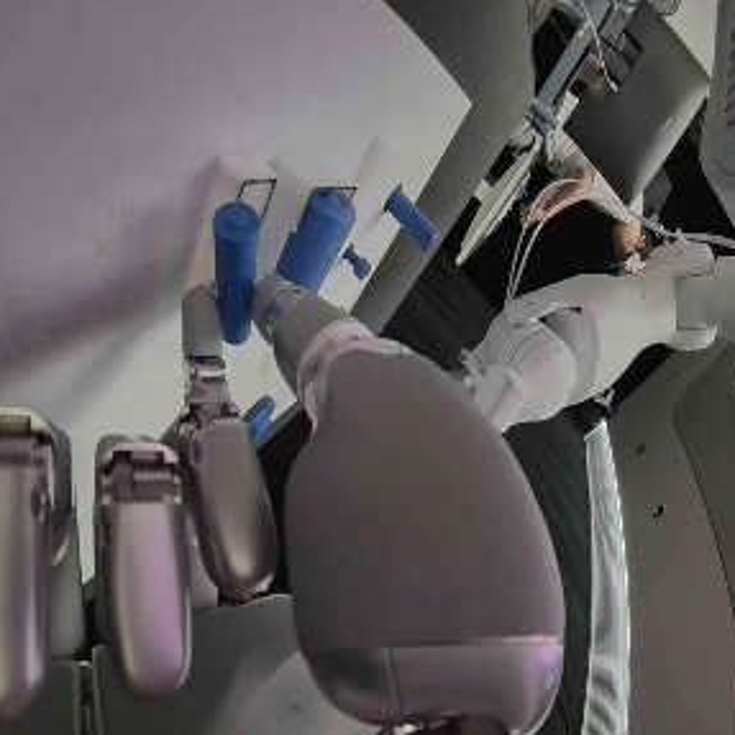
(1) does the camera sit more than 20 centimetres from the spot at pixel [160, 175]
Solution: No
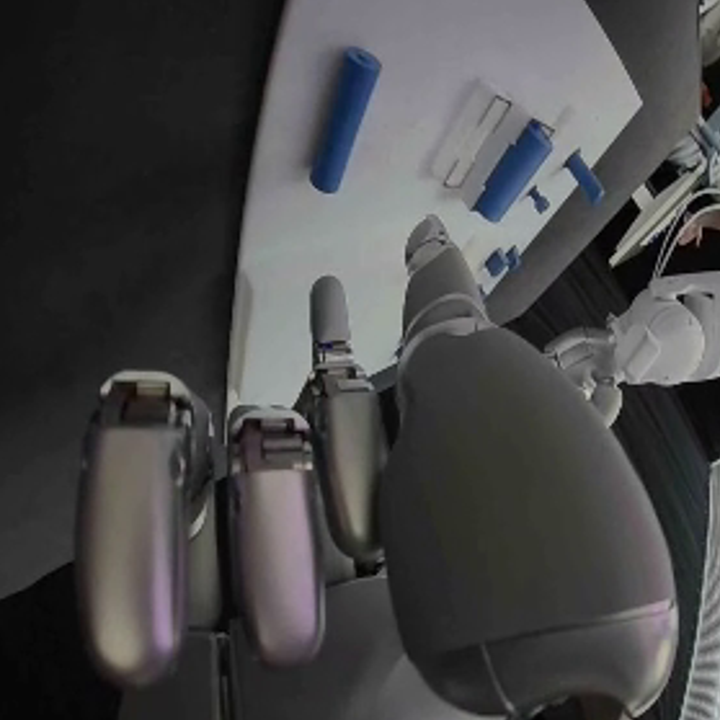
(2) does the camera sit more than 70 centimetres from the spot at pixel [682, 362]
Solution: No
